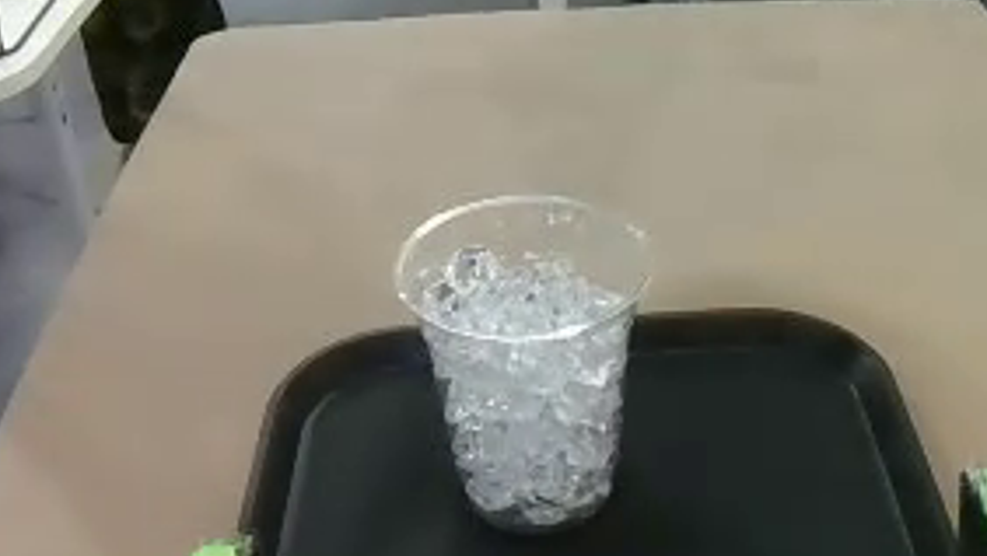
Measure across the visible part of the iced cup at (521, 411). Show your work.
Physical size ~ 12.6 cm
Opposite edges: (521, 197), (521, 529)
Size in pixels = 529 - 197 = 332 px
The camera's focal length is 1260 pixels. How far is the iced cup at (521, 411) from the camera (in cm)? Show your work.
Distance from the camera = focal length * physical size / size in pixels = 1260 * 12.6 / 332 = 47.8 cm
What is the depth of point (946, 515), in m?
0.452
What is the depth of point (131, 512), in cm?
47.3
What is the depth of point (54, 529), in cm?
46.2
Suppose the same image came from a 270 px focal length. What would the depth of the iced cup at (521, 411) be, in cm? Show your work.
Distance from the camera = focal length * physical size / size in pixels = 270 * 12.6 / 332 = 10.2 cm
